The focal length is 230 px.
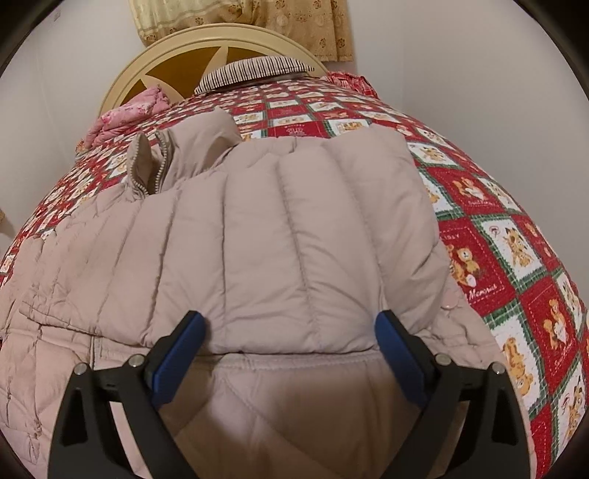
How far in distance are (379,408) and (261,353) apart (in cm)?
6.4

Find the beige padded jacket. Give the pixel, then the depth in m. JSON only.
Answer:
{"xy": [279, 228], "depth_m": 0.132}

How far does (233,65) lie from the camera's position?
34.58 inches

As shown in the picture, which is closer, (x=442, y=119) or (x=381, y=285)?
(x=381, y=285)

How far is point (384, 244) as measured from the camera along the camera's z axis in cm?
11.5

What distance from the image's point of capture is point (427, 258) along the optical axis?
3.98 inches

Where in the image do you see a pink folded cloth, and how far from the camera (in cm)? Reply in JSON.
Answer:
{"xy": [124, 114], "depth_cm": 81.0}

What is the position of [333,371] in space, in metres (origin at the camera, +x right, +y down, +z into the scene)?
(0.020, 0.057, 0.093)

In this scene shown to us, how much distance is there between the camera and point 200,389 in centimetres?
9.3

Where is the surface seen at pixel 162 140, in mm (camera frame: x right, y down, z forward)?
(-146, -125, 205)

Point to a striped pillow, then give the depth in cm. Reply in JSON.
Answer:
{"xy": [254, 70], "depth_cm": 88.1}

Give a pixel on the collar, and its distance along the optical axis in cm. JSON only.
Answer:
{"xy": [154, 165], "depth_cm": 21.7}

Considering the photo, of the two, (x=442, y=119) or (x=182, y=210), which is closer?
(x=182, y=210)

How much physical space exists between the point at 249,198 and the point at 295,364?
11.1cm

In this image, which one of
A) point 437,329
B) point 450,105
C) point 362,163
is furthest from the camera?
point 450,105

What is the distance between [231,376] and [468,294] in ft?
0.520

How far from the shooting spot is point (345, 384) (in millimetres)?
88

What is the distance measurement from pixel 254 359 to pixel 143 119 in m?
1.323

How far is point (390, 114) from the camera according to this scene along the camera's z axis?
42.0cm

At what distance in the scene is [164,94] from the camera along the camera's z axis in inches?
42.39

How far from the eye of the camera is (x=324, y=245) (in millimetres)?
119

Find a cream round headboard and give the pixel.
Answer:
(206, 48)
